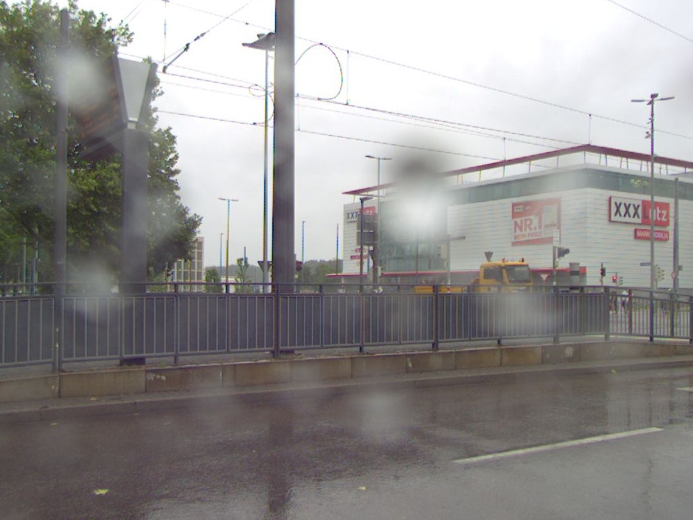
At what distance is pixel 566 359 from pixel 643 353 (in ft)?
8.13

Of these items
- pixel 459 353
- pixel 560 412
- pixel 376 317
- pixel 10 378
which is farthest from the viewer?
pixel 560 412

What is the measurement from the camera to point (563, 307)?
12935 millimetres

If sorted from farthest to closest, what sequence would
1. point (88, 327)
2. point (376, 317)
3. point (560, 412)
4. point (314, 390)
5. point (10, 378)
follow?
1. point (560, 412)
2. point (376, 317)
3. point (314, 390)
4. point (88, 327)
5. point (10, 378)

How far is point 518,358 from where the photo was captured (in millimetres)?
11898

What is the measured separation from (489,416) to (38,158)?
28.6m

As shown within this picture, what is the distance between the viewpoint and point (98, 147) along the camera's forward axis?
8.99 meters

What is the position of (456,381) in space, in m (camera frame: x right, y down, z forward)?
(1.53, 1.65, 10.25)

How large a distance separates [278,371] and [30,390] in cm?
313

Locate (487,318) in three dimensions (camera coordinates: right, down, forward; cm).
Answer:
(223, 91, 1171)

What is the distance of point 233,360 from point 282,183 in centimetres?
253

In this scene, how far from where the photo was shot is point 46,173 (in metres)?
35.5

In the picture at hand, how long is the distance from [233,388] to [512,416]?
18.2 feet

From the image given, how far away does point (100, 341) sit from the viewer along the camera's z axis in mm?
7737

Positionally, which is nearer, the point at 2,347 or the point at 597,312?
the point at 2,347

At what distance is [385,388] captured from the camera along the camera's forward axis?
9.46 m

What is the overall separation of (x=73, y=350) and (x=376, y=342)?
460 centimetres

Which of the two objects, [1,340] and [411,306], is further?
[411,306]

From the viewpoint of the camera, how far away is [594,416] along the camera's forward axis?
43.5ft

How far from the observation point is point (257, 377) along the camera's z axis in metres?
8.85

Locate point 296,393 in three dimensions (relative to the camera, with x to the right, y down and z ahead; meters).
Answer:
(-0.62, 1.58, 8.66)

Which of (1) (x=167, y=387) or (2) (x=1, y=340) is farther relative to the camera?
(1) (x=167, y=387)

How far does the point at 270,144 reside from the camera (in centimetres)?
973
